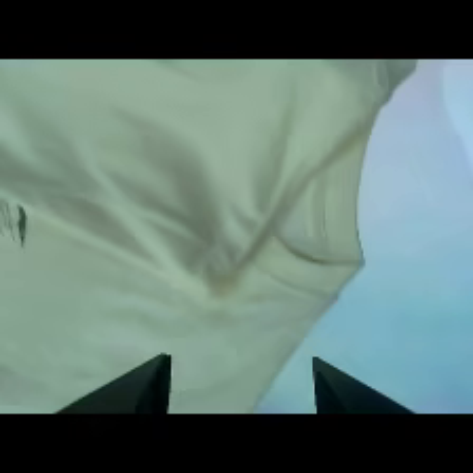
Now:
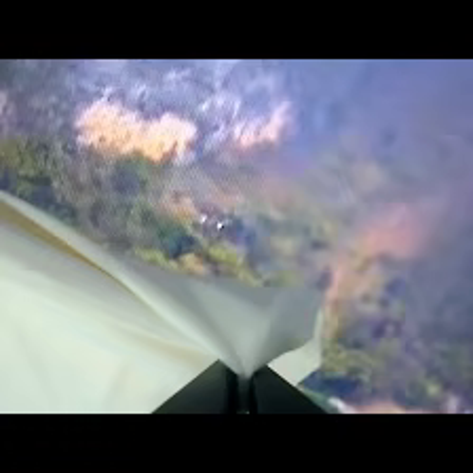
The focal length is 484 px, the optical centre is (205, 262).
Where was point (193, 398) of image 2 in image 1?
on the gripper
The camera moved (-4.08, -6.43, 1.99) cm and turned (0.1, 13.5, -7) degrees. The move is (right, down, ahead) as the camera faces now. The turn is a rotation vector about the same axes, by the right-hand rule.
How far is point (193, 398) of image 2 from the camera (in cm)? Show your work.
In image 1: it moves with the camera, so can't triangulate
Depth ~ 12.4 cm
